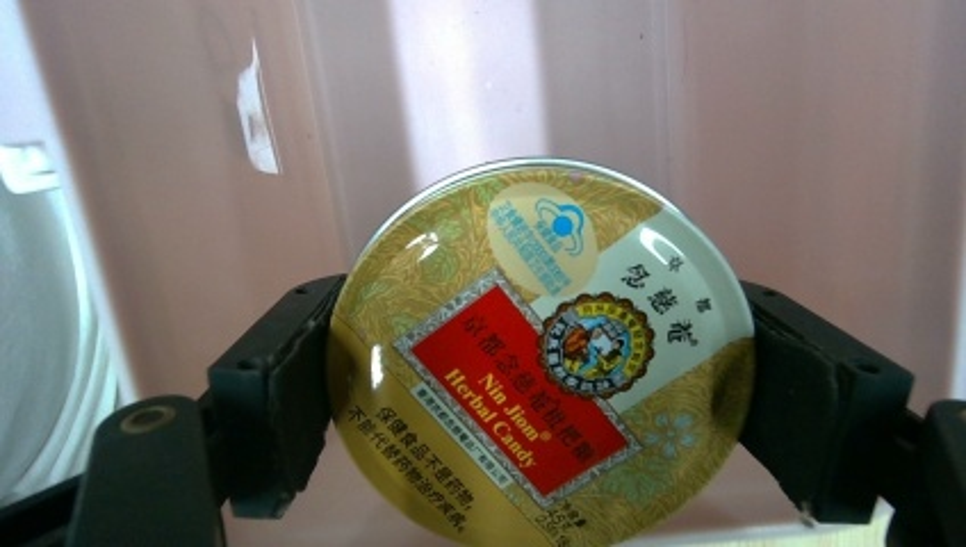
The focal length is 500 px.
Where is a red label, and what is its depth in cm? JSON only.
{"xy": [552, 429], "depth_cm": 7.2}
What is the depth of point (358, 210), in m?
0.209
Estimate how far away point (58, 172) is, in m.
0.207
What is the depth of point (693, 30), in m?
0.189
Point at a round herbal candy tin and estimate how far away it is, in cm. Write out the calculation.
Pixel: (541, 358)
Endpoints: (331, 352), (752, 352)
Size in pixels = 752 - 331 = 421 px
Actual size ≈ 6.1 cm
Distance = focal length · actual size / size in pixels = 500 · 6.1 / 421 = 7.2 cm
